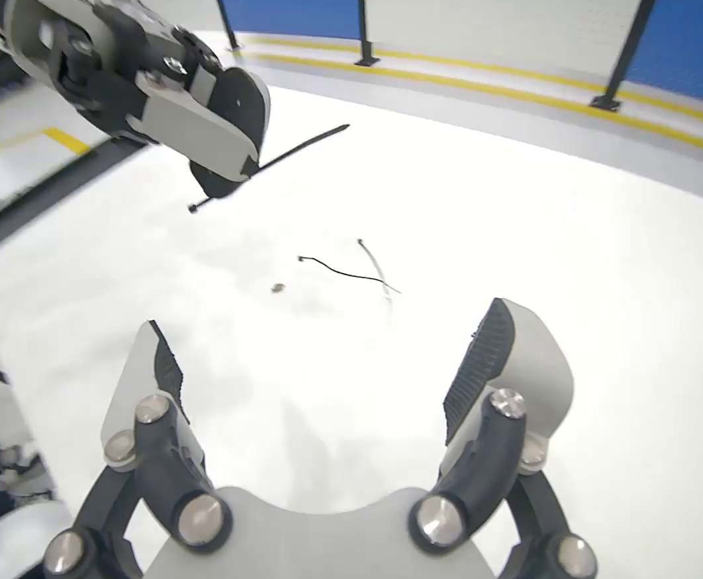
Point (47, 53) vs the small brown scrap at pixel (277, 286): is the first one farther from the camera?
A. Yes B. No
B.
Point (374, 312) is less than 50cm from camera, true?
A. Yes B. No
A.
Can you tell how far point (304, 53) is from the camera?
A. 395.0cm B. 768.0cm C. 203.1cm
C.
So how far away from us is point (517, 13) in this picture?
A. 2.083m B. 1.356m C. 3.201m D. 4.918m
B.
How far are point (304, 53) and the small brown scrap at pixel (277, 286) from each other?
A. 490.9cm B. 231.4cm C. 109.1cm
B.
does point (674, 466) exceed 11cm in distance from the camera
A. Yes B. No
A.
